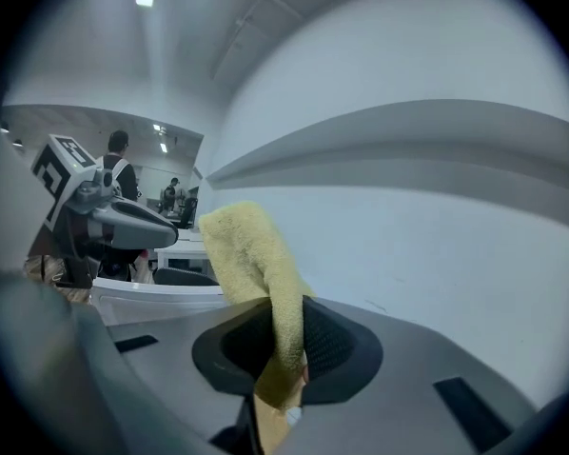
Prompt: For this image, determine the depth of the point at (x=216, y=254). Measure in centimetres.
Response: Its depth is about 11.2cm.

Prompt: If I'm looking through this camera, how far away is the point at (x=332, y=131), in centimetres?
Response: Around 40.7cm.

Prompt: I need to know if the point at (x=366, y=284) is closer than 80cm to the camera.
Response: Yes.

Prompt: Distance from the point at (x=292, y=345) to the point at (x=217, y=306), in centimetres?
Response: I get 28.9cm.

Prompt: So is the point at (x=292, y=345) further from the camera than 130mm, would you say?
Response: No.

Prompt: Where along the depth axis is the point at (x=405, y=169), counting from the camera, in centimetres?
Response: The camera is 31.6cm from the point at (x=405, y=169).

